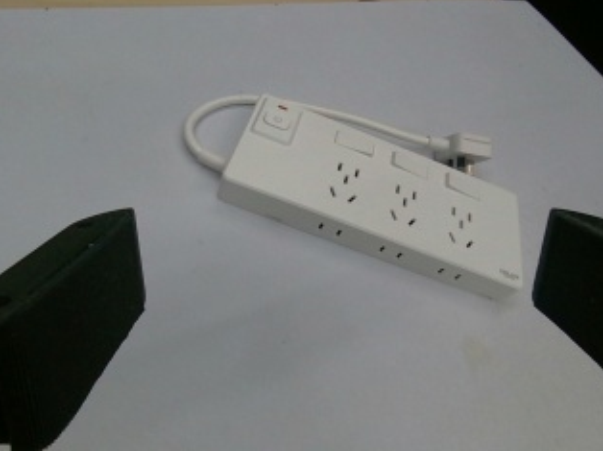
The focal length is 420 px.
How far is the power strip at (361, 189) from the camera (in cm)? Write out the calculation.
Real size ≈ 20.7 cm
Edge pixels: (238, 143), (518, 249)
Size in the image = √((518 - 238)² + (249 - 143)²) = 299 px
Depth = focal length × real size / size in the image = 420 × 20.7 / 299 = 29.1 cm
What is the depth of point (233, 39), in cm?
36.5
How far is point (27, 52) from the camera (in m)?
0.30
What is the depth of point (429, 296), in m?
0.28
